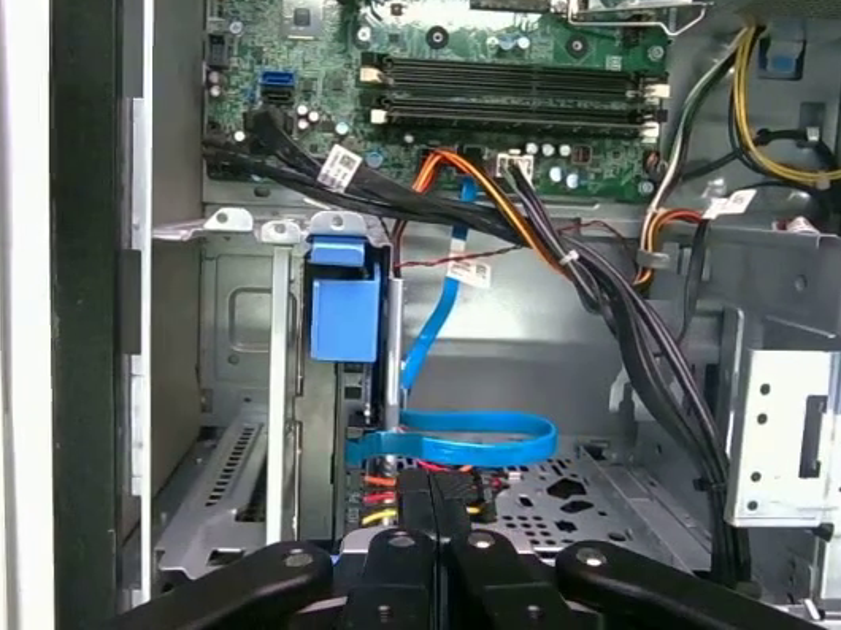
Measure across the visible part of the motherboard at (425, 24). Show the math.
True size ≈ 24.5 cm
Endpoints: (208, 16), (667, 35)
Size in the image = √((667 − 208)² + (35 − 16)²) = 459 px
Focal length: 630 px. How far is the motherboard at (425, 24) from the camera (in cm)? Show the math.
Depth = focal length × true size ÷ size in the image = 630 × 24.5 ÷ 459 = 33.6 cm
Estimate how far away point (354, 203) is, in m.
0.280
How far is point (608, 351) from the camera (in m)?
0.370
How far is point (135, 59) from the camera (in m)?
0.182
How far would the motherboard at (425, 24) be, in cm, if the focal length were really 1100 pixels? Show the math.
Depth = focal length × true size ÷ size in the image = 1100 × 24.5 ÷ 459 = 58.7 cm
